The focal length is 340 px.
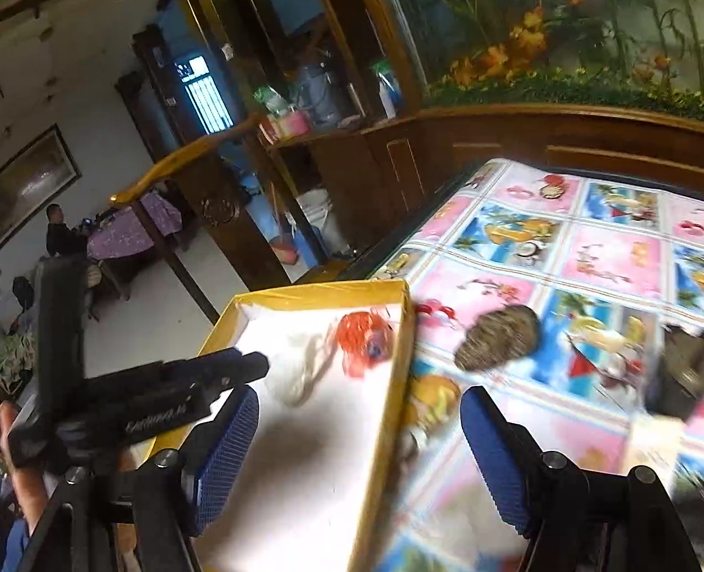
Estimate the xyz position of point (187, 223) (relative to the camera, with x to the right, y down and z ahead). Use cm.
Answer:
(-188.6, -73.0, 356.4)

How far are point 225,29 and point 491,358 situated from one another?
2264 mm

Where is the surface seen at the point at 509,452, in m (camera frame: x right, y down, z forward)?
(0.041, 0.043, 0.074)

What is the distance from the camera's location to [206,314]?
0.865 m

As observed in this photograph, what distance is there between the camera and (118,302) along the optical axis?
121.17 inches

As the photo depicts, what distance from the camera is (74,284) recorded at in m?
0.131

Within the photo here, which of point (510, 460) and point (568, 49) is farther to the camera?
point (568, 49)

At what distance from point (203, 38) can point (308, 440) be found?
247.2 cm

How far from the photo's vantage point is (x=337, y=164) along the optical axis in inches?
64.94

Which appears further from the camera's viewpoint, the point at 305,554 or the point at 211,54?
the point at 211,54

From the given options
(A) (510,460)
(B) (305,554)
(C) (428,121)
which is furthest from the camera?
(C) (428,121)

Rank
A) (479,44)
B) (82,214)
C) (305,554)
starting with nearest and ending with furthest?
1. (305,554)
2. (479,44)
3. (82,214)

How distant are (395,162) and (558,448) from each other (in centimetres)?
146.6

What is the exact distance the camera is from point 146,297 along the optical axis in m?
2.824

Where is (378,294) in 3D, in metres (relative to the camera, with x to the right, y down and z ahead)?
(0.029, 0.009, 0.371)

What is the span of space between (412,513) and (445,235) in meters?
0.357

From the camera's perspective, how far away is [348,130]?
1.454 m

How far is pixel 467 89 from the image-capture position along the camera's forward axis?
3.816ft

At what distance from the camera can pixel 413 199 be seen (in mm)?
1611

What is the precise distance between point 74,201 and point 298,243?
12.837ft

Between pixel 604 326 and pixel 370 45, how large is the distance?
5.318 ft

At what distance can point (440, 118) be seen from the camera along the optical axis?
4.196 ft

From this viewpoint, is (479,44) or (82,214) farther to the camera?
(82,214)
